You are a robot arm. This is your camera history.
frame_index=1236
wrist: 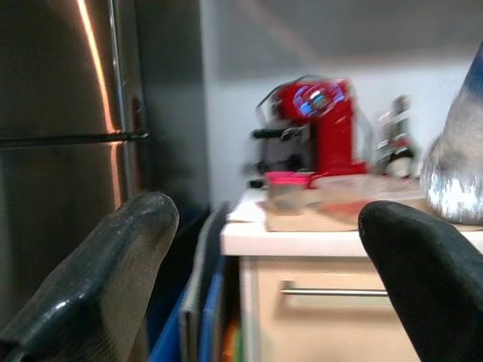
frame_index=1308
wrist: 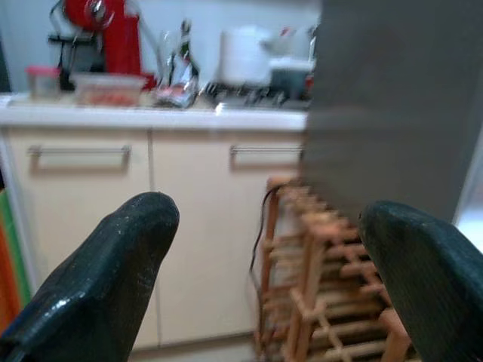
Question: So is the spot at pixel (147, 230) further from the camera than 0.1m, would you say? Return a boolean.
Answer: False

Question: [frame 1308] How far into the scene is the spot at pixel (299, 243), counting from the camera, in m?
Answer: About 0.85m

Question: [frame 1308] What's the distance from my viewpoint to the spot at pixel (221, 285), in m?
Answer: About 0.88m

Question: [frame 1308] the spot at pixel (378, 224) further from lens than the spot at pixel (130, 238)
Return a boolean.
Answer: True

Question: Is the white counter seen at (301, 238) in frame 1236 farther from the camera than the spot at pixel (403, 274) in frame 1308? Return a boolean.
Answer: True

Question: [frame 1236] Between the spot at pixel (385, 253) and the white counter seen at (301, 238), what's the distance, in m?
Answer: About 0.38m

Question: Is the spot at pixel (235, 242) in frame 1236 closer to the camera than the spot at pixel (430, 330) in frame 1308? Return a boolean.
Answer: False

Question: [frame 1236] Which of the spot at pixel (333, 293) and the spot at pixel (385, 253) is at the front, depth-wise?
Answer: The spot at pixel (385, 253)

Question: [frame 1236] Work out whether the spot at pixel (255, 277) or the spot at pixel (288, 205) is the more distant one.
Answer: The spot at pixel (288, 205)

